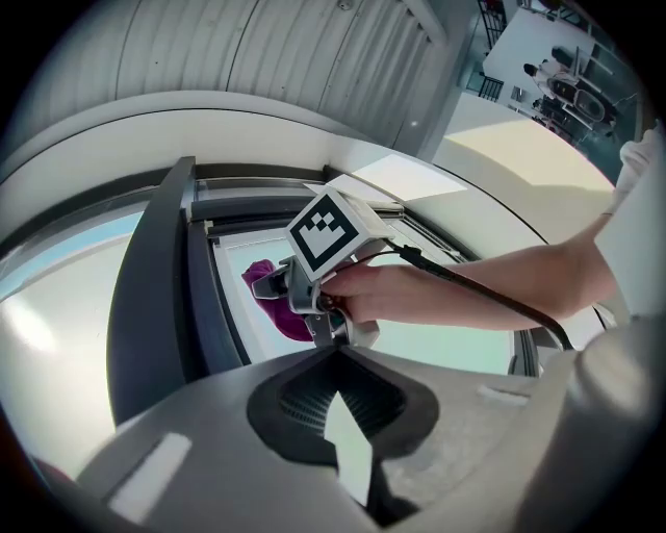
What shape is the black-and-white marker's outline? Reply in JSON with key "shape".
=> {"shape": "square"}
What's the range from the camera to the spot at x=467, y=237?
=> 23.6 in
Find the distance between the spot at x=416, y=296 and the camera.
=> 5.1 in
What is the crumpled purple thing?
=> It looks like a piece of cloth.
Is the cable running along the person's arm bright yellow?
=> No, it's black.
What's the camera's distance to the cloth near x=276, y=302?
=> 8.4 in
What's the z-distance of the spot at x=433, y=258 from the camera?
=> 25.9 in
